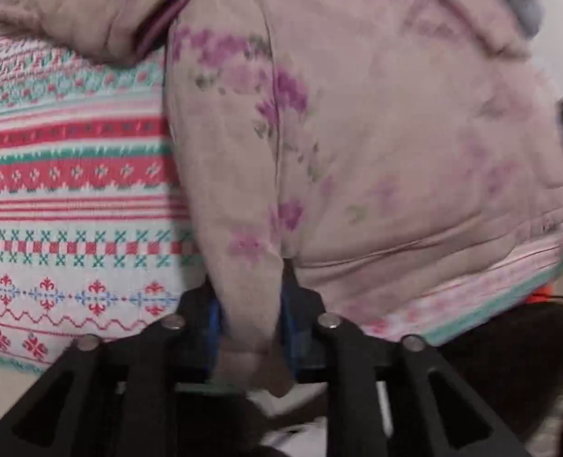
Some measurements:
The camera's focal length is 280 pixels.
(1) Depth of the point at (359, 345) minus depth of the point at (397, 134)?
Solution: Roughly -9.1cm
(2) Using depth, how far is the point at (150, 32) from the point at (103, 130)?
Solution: Roughly 7.1cm
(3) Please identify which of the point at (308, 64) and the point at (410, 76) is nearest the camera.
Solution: The point at (308, 64)
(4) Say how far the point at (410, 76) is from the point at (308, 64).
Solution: Roughly 9.6cm
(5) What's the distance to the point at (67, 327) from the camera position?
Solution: Roughly 12.4cm
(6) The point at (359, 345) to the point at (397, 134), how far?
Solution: Roughly 13.9cm
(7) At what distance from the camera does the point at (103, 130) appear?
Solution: Roughly 13.9cm
